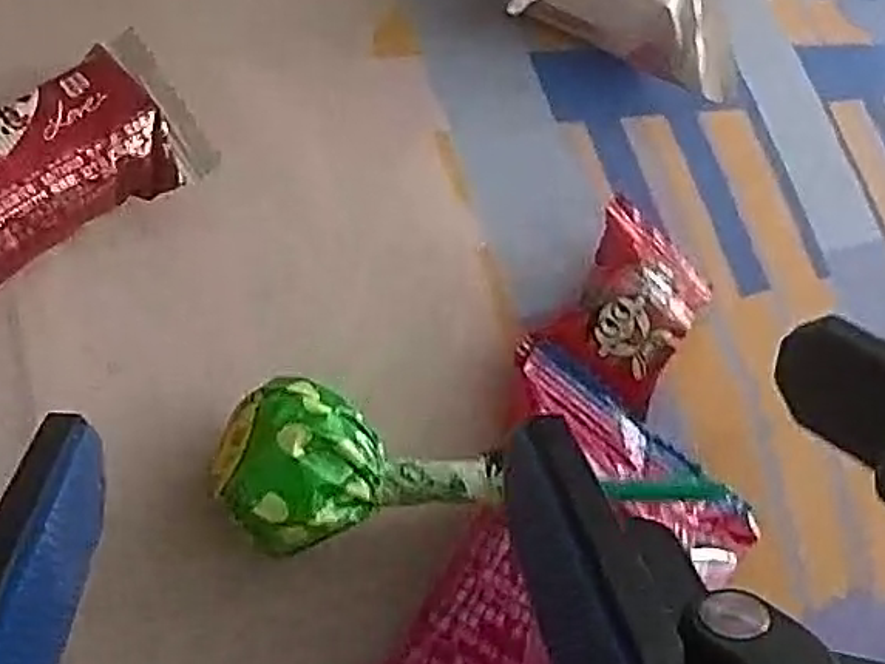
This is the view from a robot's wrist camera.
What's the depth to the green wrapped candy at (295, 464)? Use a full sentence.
The camera sees the green wrapped candy at (295, 464) at a depth of 127 millimeters.
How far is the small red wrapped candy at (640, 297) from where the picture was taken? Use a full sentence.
The small red wrapped candy at (640, 297) lies at roughly 162 millimeters from the camera.
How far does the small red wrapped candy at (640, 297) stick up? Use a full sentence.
The small red wrapped candy at (640, 297) rises 16 millimeters from the table.
